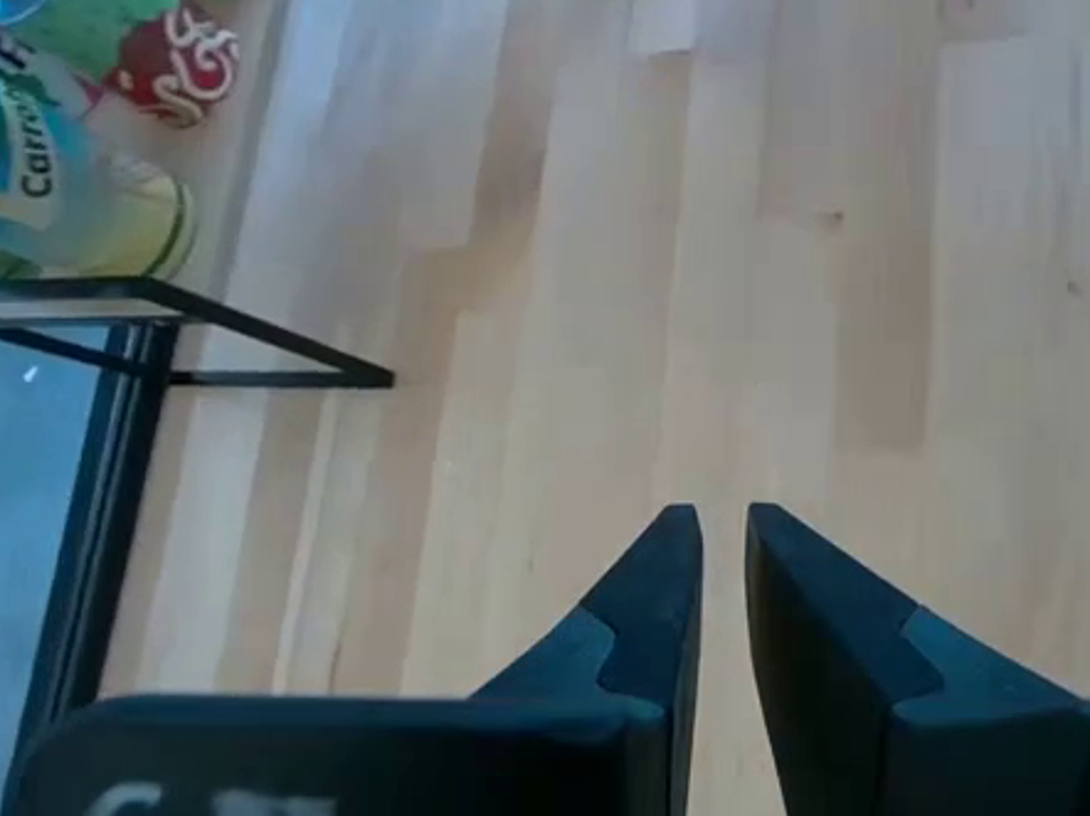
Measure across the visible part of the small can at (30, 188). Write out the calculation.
Actual span: about 6.1 cm
Opposite edges: (6, 250), (58, 117)
Span in the image = sqrt((58 - 6)^2 + (250 - 117)^2) = 143 px
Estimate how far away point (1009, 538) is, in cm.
37.2
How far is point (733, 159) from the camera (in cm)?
46.6
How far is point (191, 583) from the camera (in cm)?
53.2
